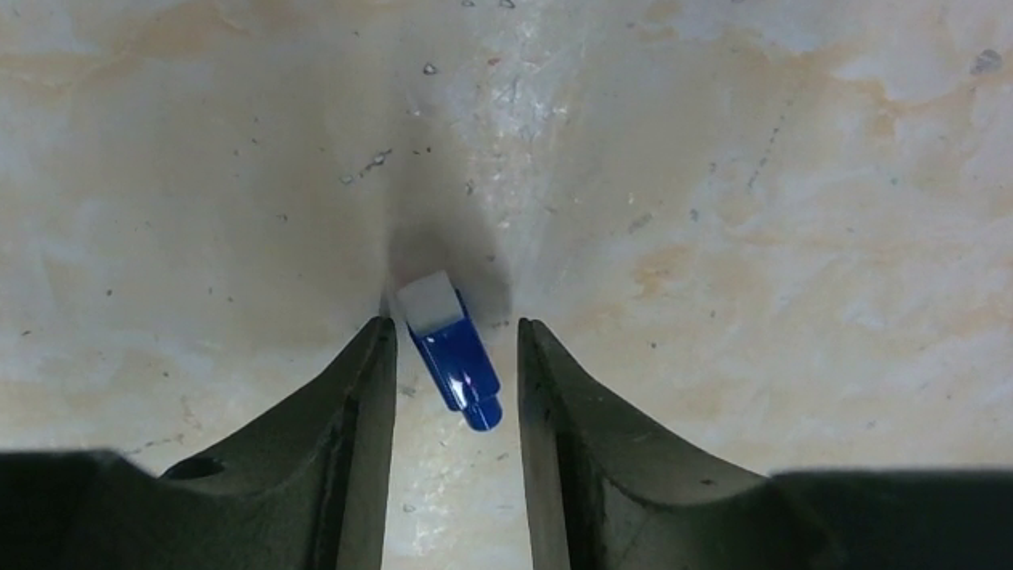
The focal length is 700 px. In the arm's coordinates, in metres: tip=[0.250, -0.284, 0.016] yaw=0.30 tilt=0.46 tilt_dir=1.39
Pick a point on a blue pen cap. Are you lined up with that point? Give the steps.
Blue pen cap: pixel (455, 365)
Where the gripper would land: (456, 334)
Gap right in the image ≈ -0.001 m
Gap up in the image ≈ -0.007 m
Image right, in the arm's axes = (cos(yaw), sin(yaw)) = (cos(0.30), sin(0.30)) = (0.955, 0.296)
Image up, in the arm's axes = (-sin(yaw), cos(yaw)) = (-0.296, 0.955)
Move = gap right × image right + gap up × image up = -0.001 × (0.955, 0.296) + (-0.007) × (-0.296, 0.955) = (0.001, -0.007) m
New position = tip + move = (0.250, -0.284) + (0.001, -0.007) = (0.251, -0.291) m
Length of the move = √(0.001² + (-0.007)²) = 0.007 m
Lined up (within 0.02 m)? 0.007 < 0.02, so yes
